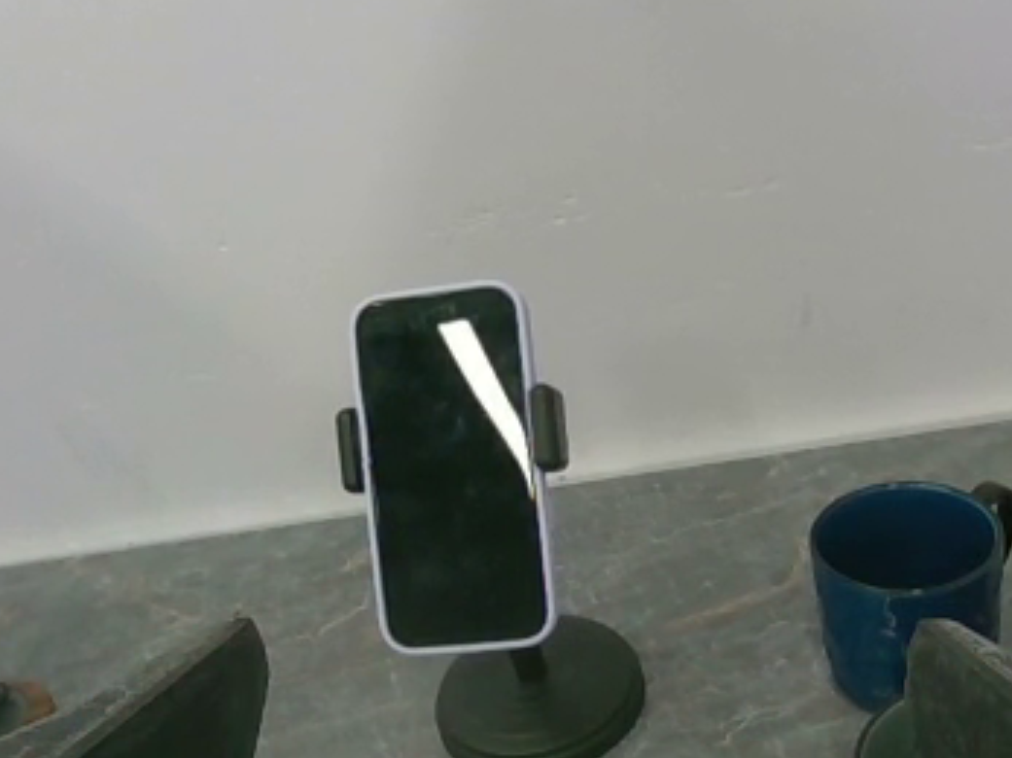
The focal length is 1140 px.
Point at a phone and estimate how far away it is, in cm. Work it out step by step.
Position in the image: (441, 354)
Opposite edges: (435, 290), (471, 650)
Size in the image = sqrt((471 - 435)^2 + (650 - 290)^2) = 362 px
True size: about 14.8 cm
Distance from the camera = focal length * true size / size in the image = 1140 * 14.8 / 362 = 46.6 cm
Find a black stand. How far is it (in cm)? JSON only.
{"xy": [526, 715], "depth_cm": 58.3}
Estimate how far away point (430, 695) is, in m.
0.63
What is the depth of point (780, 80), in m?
0.69
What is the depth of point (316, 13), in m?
0.67
